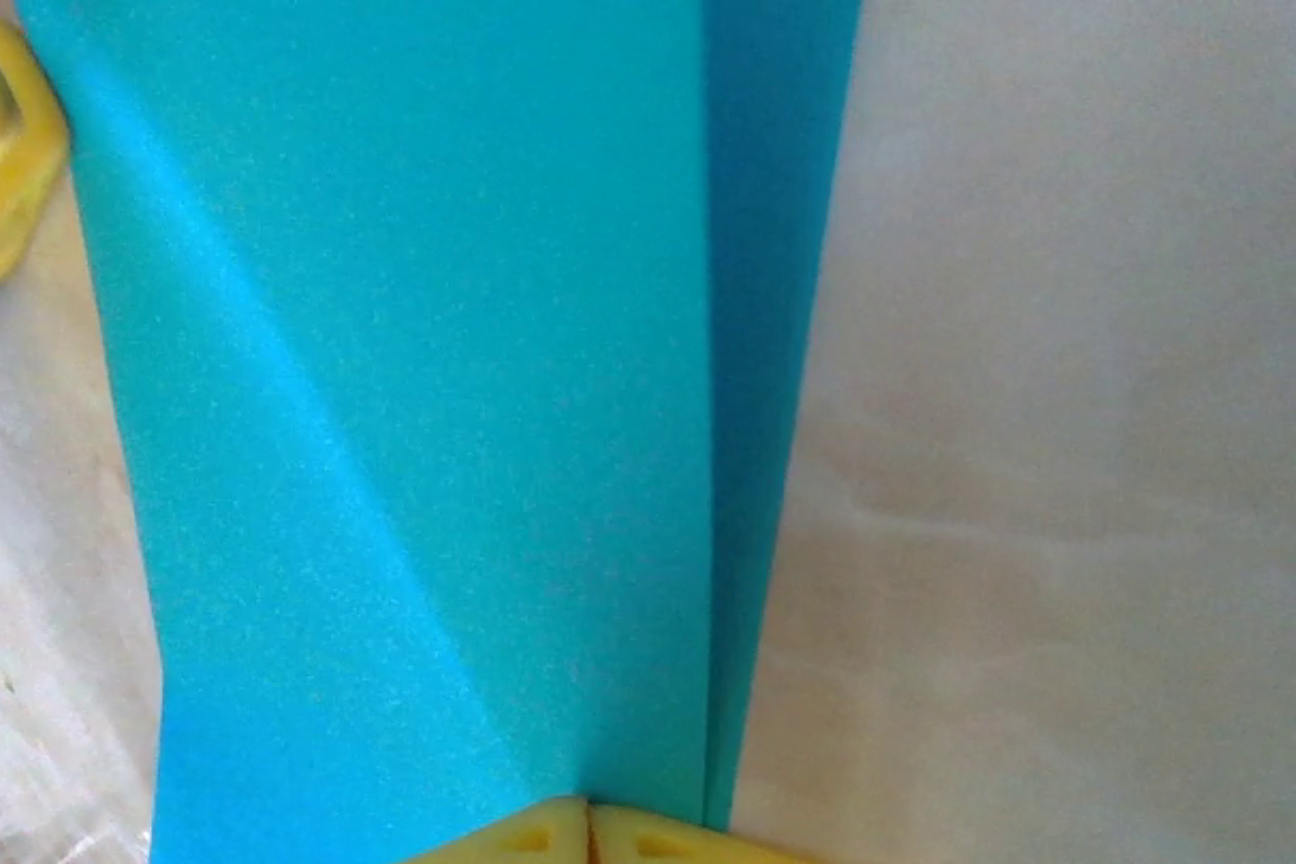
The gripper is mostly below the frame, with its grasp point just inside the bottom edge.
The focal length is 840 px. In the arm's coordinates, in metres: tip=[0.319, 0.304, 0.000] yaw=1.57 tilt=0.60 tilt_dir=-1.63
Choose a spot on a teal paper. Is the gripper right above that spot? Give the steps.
Teal paper: at (396, 235)
Where the gripper would land: (618, 838)
Offset right in the image: about -0.019 m
Offset up in the image: about 0.063 m
Image right, in the arm's axes = (cos(yaw), sin(yaw)) = (cos(1.57), sin(1.57)) = (0.001, 1.000)
Image up, in the arm's axes = (-sin(yaw), cos(yaw)) = (-1.000, 0.001)
Move = offset right * image right + offset up * image up = -0.019 * (0.001, 1.000) + 0.063 * (-1.000, 0.001) = (-0.063, -0.019) m
New position = tip + move = (0.319, 0.304) + (-0.063, -0.019) = (0.256, 0.285) m
Length of the move = sqrt((-0.063)^2 + (-0.019)^2) = 0.066 m
Lined up (within 0.02 m)? 0.066 >= 0.02, so no
